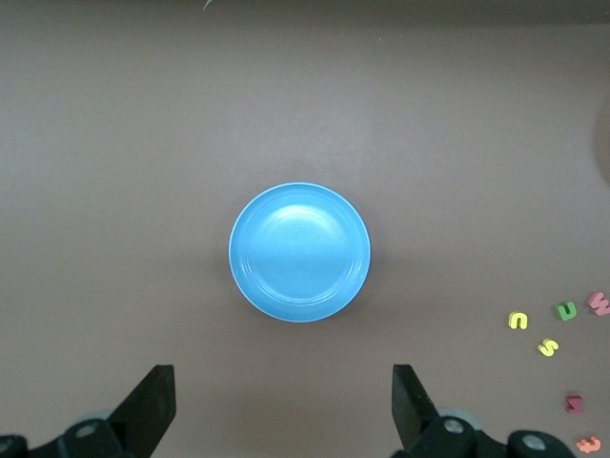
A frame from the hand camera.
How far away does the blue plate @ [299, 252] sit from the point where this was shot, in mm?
533 millimetres
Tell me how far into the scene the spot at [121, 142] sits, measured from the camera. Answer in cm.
52.7 centimetres
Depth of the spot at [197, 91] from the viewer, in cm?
51.8 centimetres
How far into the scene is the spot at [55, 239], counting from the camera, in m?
0.543 metres
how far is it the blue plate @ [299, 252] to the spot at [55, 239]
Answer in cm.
36.3 centimetres
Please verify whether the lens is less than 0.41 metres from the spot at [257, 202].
No
